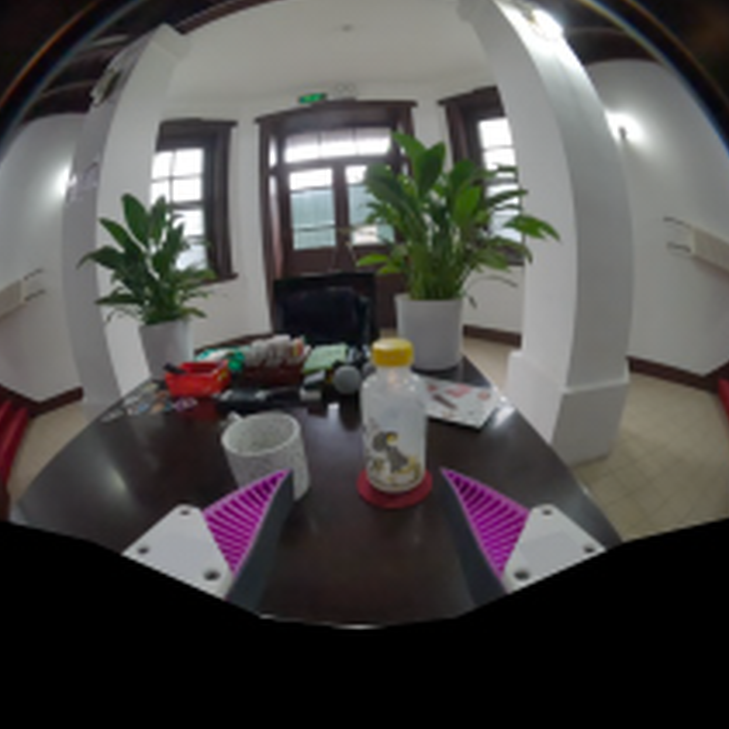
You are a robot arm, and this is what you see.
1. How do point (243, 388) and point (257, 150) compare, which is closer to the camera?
point (243, 388)
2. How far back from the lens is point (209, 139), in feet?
8.2
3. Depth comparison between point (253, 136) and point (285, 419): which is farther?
point (253, 136)
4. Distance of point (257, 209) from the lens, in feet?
9.7
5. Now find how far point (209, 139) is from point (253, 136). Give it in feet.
2.0
